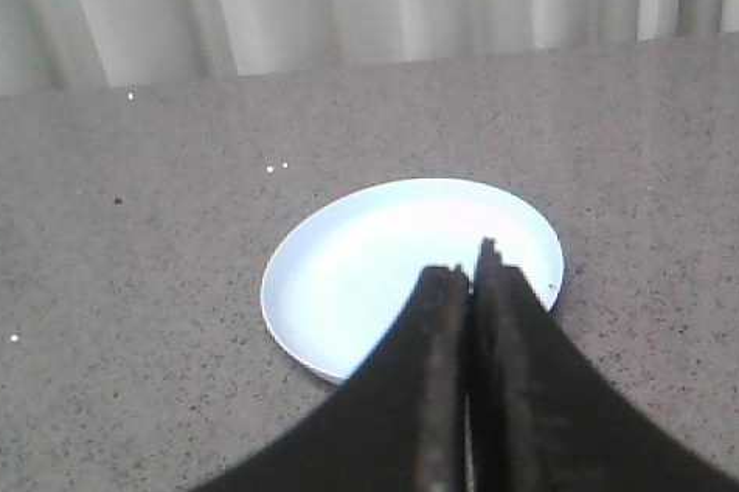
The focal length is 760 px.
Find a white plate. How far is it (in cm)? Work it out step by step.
Pixel: (340, 275)
Edges: (264, 315), (543, 219)
Apparent span = sqrt((543 - 264)^2 + (315 - 219)^2) = 295 px
Physical span: about 18.2 cm
Distance = focal length * physical span / apparent span = 760 * 18.2 / 295 = 46.9 cm
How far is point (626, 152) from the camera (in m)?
0.59
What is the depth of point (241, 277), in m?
0.50
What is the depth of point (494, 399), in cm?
8.9
